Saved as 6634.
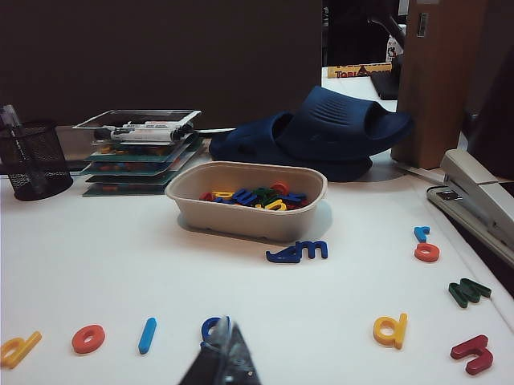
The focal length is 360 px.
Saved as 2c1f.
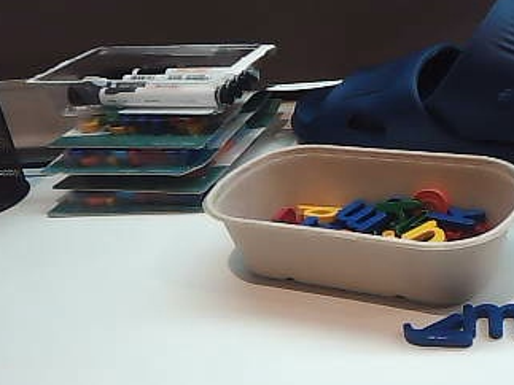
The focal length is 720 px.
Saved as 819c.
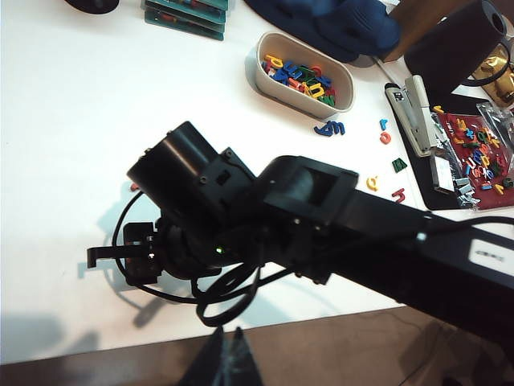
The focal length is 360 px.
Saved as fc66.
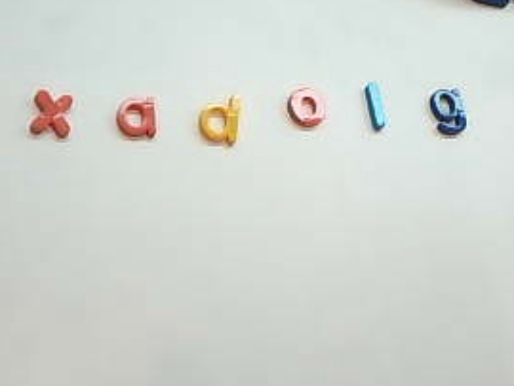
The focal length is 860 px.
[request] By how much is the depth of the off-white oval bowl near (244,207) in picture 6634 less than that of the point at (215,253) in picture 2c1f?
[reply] 10.1 cm.
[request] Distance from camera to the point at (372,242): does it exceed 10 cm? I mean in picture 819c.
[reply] Yes.
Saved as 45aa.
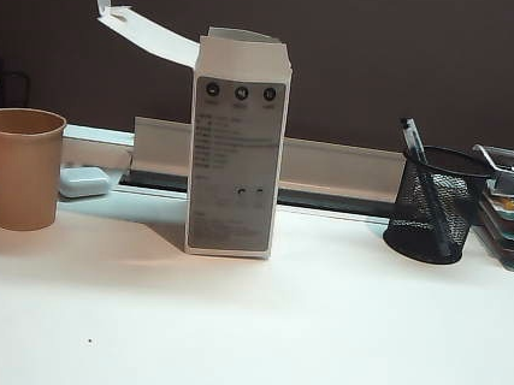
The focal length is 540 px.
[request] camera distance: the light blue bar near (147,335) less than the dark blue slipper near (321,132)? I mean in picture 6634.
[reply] Yes.
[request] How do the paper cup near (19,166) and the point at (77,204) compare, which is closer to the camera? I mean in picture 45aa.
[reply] The paper cup near (19,166).
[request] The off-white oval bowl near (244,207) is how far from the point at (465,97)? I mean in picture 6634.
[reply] Roughly 35.1 cm.
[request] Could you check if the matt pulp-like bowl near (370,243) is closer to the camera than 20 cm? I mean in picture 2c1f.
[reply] No.
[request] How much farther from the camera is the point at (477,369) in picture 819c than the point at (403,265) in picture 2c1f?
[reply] 116.6 cm.
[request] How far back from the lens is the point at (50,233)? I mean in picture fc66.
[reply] Roughly 46.2 cm.
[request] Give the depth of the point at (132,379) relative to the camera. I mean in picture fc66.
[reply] Roughly 45.1 cm.
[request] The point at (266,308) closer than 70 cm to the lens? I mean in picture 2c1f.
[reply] Yes.
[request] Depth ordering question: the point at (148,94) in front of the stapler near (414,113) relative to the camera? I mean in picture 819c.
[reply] Yes.
